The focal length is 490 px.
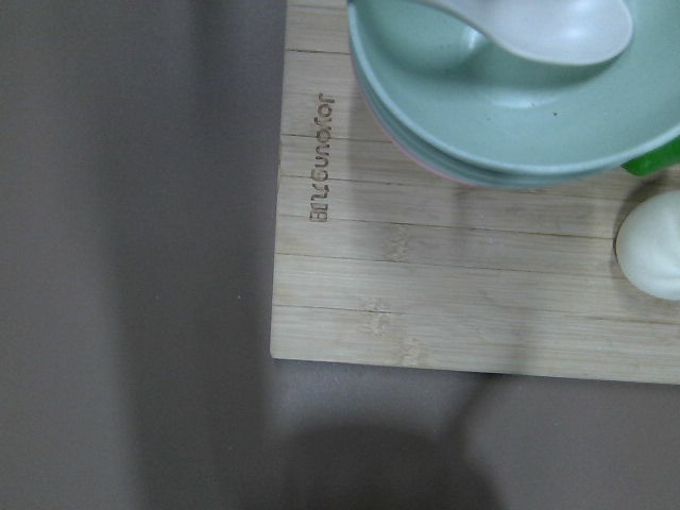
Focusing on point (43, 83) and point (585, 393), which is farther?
point (585, 393)

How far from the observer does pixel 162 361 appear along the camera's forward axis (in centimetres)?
31.2

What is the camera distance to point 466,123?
206mm

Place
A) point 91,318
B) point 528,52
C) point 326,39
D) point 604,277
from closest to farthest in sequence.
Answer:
point 528,52 < point 326,39 < point 604,277 < point 91,318

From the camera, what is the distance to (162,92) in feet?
0.940

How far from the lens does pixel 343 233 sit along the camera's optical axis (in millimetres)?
282

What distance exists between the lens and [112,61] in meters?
0.284

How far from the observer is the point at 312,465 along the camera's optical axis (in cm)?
32.3

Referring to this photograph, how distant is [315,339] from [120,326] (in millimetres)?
124

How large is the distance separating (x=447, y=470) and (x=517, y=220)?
17.0 cm

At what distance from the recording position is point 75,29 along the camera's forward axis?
11.07 inches

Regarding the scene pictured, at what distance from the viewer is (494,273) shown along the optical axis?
28.6 centimetres

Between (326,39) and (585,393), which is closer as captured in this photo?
(326,39)

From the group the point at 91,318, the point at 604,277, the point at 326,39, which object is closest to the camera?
the point at 326,39

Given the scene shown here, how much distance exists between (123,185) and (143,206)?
0.67 inches

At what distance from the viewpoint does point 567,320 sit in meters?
0.290

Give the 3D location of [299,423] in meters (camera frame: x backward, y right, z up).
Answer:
(-0.319, -0.027, -0.110)

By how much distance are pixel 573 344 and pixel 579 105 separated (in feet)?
0.501

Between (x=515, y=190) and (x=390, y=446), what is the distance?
0.180 metres

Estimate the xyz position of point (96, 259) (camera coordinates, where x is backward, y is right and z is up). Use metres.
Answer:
(-0.302, -0.151, -0.004)

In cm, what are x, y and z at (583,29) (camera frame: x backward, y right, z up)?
(-19.5, 9.6, 8.9)

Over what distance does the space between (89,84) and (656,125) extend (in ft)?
0.935

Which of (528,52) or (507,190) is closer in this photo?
(528,52)
